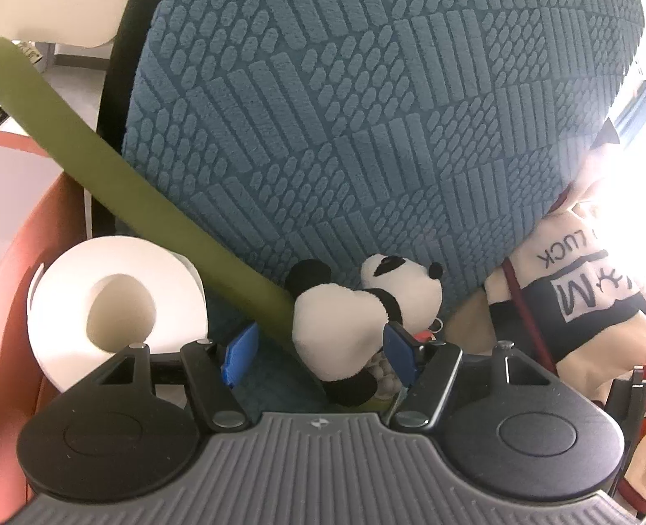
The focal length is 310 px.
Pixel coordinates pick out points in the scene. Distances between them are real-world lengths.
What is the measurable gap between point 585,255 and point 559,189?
2.77 inches

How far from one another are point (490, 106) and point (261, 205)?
0.176 meters

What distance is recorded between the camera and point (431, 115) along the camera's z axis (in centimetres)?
17.9

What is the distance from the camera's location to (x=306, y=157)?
0.608ft

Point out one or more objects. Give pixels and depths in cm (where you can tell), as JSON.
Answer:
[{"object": "orange bin wall", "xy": [16, 264]}, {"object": "white toilet paper roll", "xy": [115, 301], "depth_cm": 12.8}, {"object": "large teal textured cushion", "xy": [363, 132], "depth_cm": 17.9}, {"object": "black shirt", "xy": [578, 293], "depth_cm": 22.0}, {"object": "green strap", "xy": [128, 190], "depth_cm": 14.7}, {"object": "small panda plush", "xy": [347, 314], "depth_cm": 17.4}]

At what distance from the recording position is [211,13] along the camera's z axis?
0.365ft

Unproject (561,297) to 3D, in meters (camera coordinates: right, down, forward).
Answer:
(0.225, 0.034, 0.231)

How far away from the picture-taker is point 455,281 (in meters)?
0.302

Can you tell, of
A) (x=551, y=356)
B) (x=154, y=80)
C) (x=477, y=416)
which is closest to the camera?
(x=477, y=416)

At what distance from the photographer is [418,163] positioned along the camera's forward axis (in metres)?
0.202

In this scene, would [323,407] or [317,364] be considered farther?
[323,407]

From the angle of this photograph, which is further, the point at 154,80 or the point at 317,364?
the point at 317,364

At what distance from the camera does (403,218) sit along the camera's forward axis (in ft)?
0.778

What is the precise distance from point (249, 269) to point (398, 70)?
15.4 centimetres

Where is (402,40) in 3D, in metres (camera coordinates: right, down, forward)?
(0.045, -0.125, 0.141)

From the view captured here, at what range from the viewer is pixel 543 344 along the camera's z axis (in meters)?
0.229

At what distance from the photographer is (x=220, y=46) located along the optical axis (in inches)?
4.94

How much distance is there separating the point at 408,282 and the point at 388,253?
70mm
